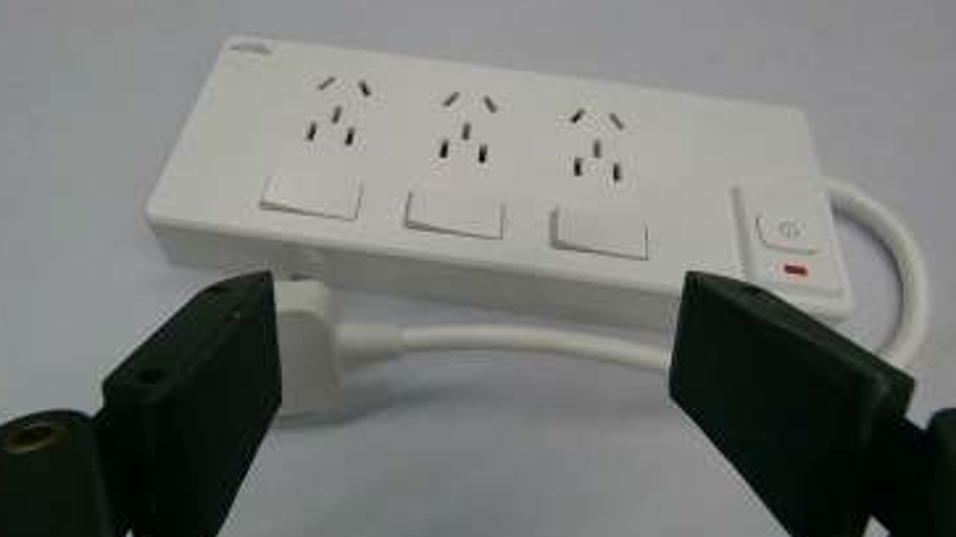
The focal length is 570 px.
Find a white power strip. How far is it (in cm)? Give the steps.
Location: (488, 188)
Edge pixels: (178, 146), (833, 233)
Size in the image = √((833 − 178)² + (233 − 146)²) = 661 px
Actual size ≈ 20.8 cm
Distance from the camera = focal length × actual size / size in the image = 570 × 20.8 / 661 = 17.9 cm
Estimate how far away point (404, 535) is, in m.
0.152
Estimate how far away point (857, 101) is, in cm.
24.3
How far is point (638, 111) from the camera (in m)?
0.199
